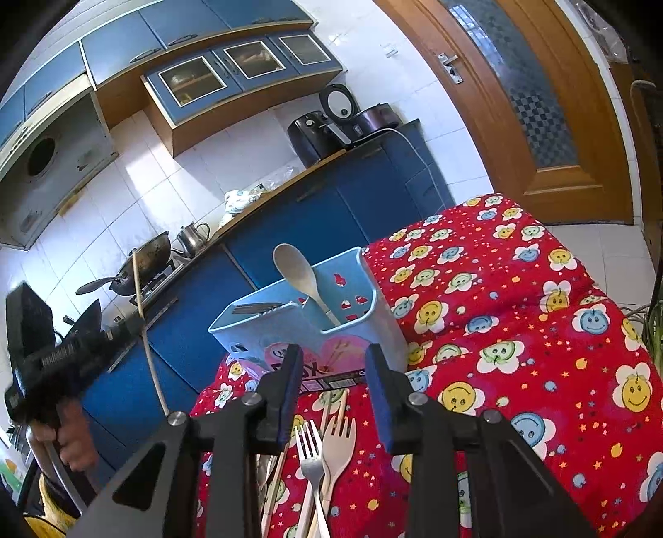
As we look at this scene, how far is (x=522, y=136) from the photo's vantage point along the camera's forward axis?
2.629 ft

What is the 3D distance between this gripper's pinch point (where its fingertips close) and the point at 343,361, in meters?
0.10

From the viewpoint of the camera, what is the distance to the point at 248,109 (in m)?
1.05

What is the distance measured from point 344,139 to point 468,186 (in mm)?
778

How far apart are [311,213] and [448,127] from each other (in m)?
0.96

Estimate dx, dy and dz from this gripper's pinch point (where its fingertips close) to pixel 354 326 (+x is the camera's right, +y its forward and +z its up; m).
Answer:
(0.016, 0.073, 0.005)

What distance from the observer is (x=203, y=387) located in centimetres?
69.6

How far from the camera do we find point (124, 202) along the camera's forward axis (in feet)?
2.89

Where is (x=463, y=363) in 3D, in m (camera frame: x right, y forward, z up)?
(0.105, 0.177, -0.061)

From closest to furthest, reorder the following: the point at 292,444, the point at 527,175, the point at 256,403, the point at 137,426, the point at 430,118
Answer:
the point at 256,403, the point at 292,444, the point at 137,426, the point at 527,175, the point at 430,118

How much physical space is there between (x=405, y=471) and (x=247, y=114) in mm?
1560

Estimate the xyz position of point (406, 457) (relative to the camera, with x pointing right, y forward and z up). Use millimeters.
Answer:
(52, 143, -118)

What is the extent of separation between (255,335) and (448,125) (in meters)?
1.44

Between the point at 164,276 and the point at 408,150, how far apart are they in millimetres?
1294

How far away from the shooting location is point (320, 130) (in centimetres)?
107.1

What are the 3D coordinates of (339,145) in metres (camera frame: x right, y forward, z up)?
(0.034, 1.112, 0.698)

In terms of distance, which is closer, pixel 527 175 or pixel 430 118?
pixel 527 175

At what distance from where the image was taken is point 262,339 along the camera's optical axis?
232 mm

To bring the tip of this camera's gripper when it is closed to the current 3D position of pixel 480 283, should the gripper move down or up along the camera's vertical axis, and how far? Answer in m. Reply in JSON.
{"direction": "up", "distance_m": 0.041}

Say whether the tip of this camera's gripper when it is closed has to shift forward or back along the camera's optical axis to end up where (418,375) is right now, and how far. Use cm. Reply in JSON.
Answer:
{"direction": "forward", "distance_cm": 6.9}

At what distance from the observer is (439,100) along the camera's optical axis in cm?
99.0

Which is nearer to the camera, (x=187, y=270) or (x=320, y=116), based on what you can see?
(x=187, y=270)

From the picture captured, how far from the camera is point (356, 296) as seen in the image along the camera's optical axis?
0.838 feet

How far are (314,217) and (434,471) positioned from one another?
89.4cm

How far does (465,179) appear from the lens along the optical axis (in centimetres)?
124.1

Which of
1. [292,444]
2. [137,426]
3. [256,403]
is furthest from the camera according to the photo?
[137,426]

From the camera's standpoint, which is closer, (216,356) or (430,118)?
(216,356)
